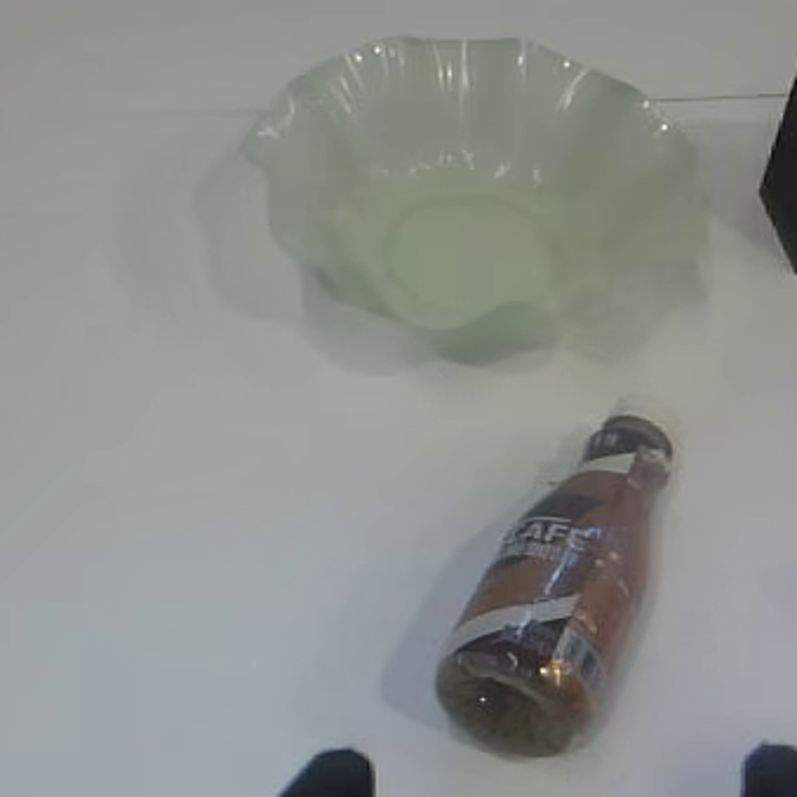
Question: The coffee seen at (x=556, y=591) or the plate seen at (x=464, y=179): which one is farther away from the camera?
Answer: the plate

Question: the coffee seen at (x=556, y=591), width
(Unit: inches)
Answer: ~2.3 inches

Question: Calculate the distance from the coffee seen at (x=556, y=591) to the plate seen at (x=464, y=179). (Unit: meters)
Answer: ~0.305 meters

